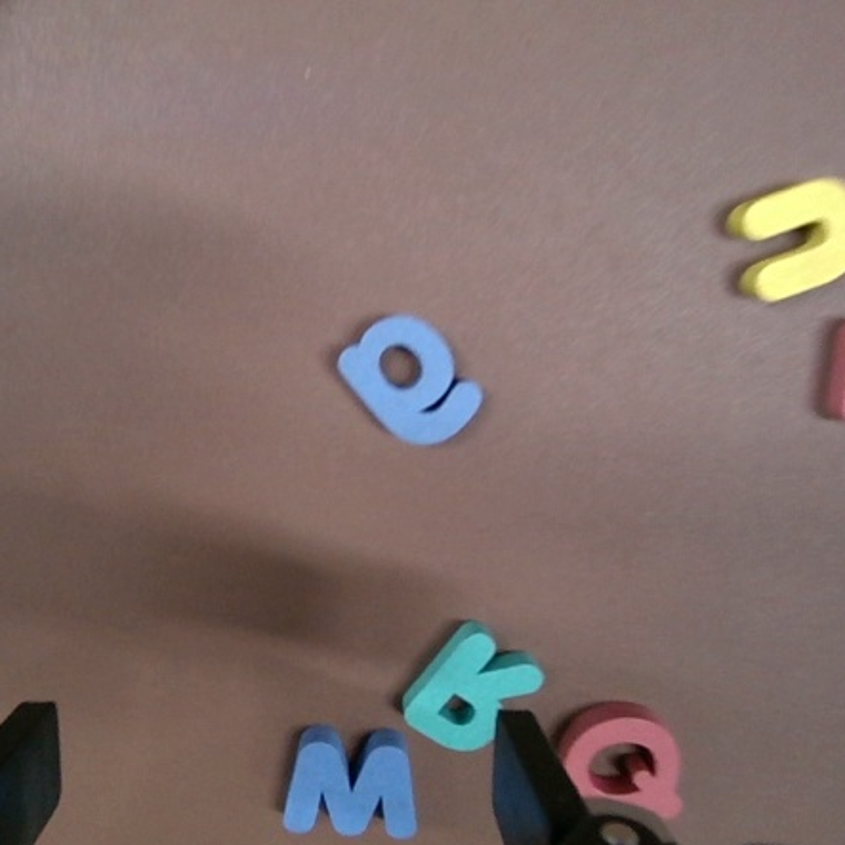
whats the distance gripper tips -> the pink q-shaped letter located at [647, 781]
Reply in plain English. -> From the fingertips, the distance to the pink q-shaped letter located at [647, 781] comes to 11.0 cm.
